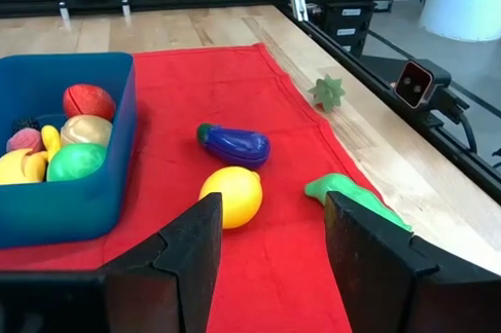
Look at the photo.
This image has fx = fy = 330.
(1) If the image were flipped top to bottom before planning, on which side, left or right, would the green round fruit located at (78, 159) appear?
Solution: left
(2) Suppose the green round fruit located at (78, 159) and a cup placed at the exact middle of the image trade positions. Which way does the cup travel, left or right?
Solution: left
